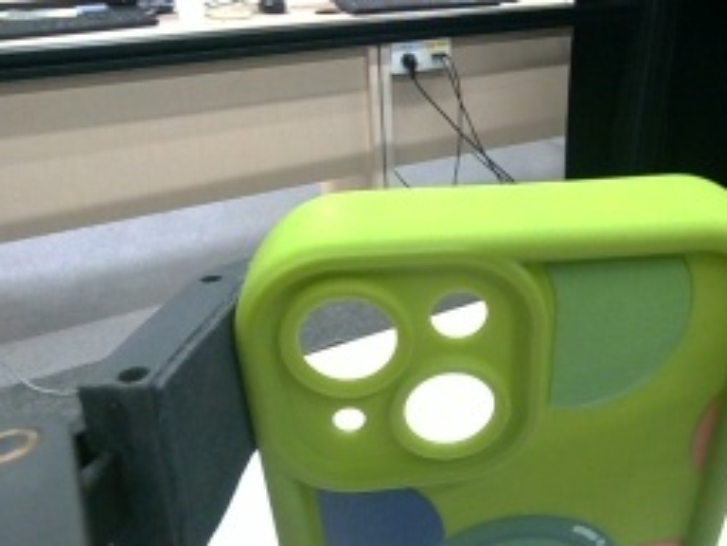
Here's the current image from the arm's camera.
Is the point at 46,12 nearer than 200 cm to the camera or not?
Yes

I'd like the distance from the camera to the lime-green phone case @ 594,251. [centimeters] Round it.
Approximately 8 cm

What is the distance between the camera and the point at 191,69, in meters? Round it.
Approximately 1.47 m

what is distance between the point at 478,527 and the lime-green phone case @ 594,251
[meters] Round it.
Approximately 0.05 m

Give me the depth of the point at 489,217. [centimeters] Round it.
Approximately 8 cm

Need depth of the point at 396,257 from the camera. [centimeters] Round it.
Approximately 8 cm

